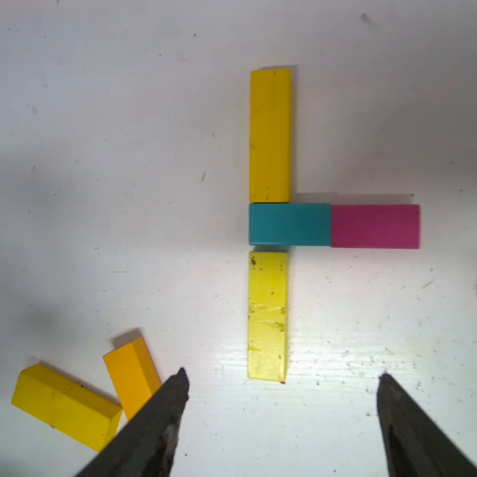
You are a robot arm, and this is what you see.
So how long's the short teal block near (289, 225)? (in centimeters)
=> 5.9 centimeters
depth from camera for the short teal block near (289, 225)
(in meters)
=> 0.193 meters
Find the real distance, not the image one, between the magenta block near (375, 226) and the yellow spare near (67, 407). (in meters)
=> 0.280 meters
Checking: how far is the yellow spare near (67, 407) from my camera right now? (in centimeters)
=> 22.0 centimeters
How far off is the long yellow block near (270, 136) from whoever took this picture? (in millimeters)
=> 194 millimeters
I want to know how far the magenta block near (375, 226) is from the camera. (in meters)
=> 0.185 meters
